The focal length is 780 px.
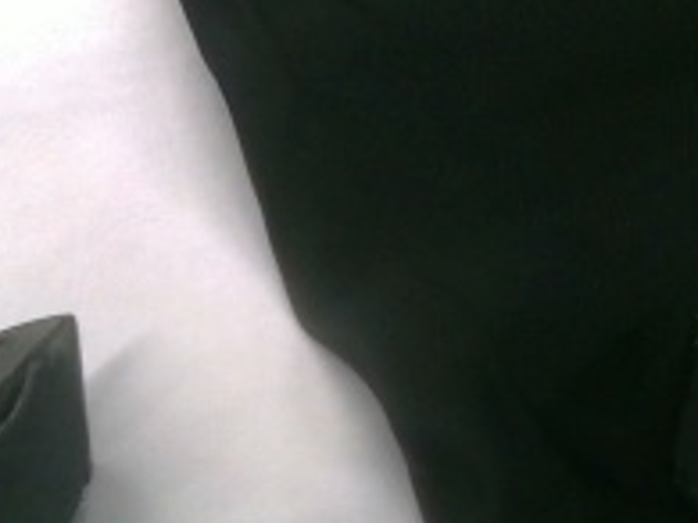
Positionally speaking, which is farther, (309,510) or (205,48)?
(205,48)

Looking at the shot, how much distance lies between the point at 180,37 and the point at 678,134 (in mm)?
80

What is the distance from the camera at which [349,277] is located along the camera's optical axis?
101 mm

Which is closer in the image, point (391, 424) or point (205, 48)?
point (391, 424)

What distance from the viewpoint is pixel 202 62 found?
0.128 meters

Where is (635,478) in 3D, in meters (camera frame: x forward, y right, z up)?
(0.093, 0.034, -0.026)

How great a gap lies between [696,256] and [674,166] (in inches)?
0.60

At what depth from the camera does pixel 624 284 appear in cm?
10.5

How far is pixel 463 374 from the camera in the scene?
0.097m

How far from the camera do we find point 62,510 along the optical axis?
81 mm

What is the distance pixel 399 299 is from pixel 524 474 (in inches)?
1.04

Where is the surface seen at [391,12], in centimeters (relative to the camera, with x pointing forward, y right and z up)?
(12.3, 0.6, 3.8)

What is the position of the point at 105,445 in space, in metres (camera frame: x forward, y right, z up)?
(0.103, -0.033, -0.025)

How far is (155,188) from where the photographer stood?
0.395 ft

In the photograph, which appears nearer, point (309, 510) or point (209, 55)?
point (309, 510)

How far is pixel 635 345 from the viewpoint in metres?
0.102

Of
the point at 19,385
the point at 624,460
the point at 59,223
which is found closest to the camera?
the point at 19,385

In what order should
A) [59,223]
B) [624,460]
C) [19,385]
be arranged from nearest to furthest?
[19,385], [624,460], [59,223]

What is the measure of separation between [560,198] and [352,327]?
3.5cm

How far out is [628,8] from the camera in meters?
0.133

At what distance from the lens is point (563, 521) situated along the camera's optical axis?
0.090m

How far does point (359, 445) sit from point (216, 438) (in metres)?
0.020

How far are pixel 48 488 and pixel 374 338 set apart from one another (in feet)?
0.139
